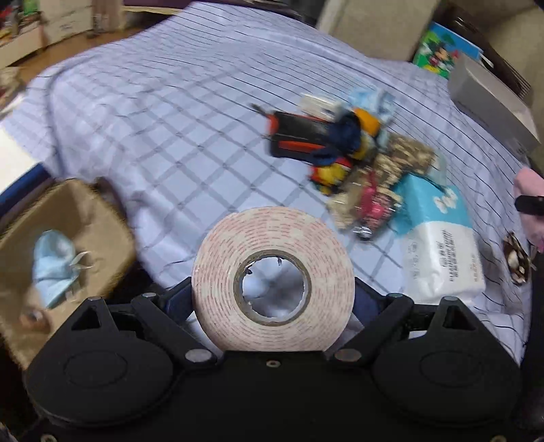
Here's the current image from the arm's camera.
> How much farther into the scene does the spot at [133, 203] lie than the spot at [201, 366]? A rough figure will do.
20 cm
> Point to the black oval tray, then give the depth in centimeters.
I don't see any black oval tray in this image.
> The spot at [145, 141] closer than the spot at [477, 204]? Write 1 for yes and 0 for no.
1
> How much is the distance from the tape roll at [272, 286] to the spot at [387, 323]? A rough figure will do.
17 cm
